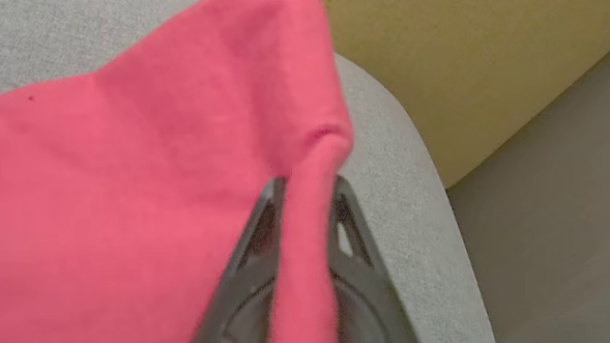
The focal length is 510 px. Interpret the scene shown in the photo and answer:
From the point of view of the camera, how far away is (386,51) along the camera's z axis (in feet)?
1.477

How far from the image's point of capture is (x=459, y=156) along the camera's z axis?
57.5 cm

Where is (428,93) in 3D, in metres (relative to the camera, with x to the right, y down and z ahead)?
(0.118, -0.075, 0.489)

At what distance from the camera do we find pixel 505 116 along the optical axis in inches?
20.76

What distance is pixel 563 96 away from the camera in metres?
0.529

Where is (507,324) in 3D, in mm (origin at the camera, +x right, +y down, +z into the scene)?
(220, 166, 561)

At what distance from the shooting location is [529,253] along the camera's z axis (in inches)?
21.53

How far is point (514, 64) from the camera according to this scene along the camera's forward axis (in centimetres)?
46.8

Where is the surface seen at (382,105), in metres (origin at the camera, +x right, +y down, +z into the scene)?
(0.054, -0.046, 0.353)

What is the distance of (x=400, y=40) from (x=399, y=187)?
7.59 inches

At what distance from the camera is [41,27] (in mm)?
231

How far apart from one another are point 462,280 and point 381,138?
0.317ft

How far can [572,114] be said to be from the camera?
52.0 cm

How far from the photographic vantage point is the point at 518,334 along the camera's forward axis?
1.803ft

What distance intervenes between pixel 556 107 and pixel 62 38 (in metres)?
0.483
